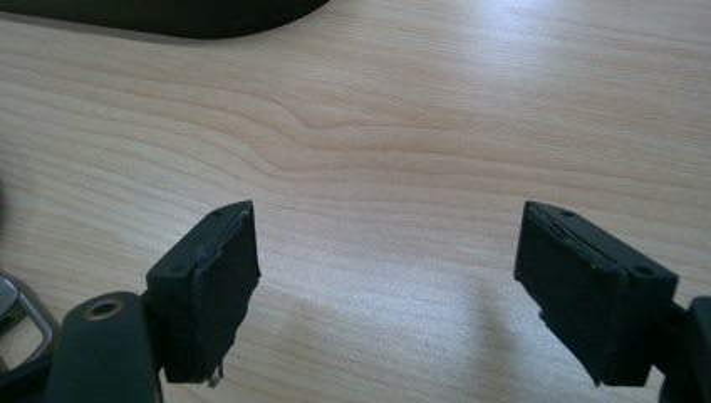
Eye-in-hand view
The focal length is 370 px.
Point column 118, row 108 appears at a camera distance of 18.2 cm.
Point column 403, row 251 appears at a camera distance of 13.2 cm.
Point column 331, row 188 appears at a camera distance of 14.8 cm.
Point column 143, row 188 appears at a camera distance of 15.5 cm.
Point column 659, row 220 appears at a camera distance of 13.0 cm.
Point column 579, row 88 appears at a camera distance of 16.5 cm.
